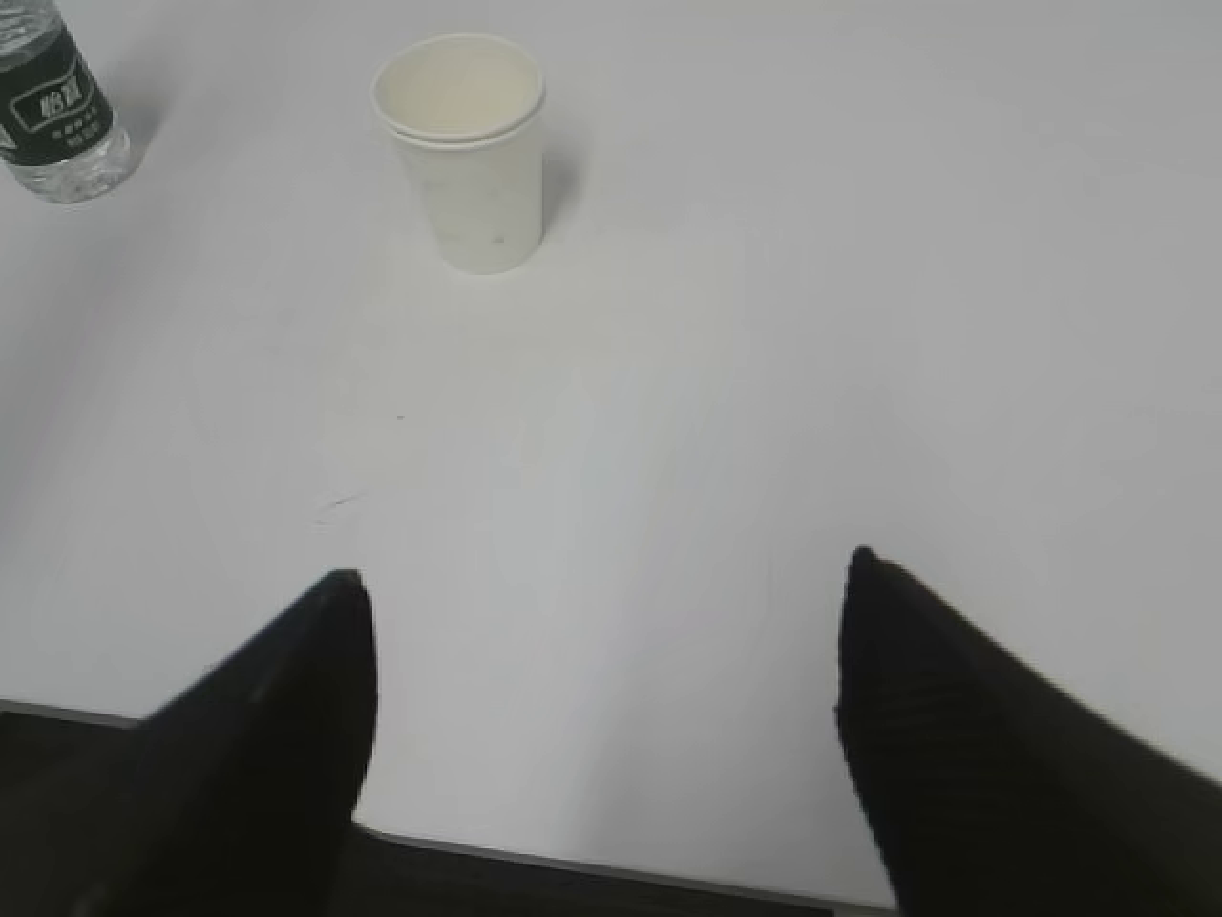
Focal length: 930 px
> depth from camera for the cup located at (464, 148)
Use a full sentence.
The cup located at (464, 148) is at a depth of 384 millimeters.
> the cup located at (464, 148) how wide
Use a full sentence.
The physical width of the cup located at (464, 148) comes out to 62 millimeters.
> what's the real distance the bottle located at (60, 113) to the cup located at (464, 148)
Use a full sentence.
The vector from the bottle located at (60, 113) to the cup located at (464, 148) has a length of 227 millimeters.
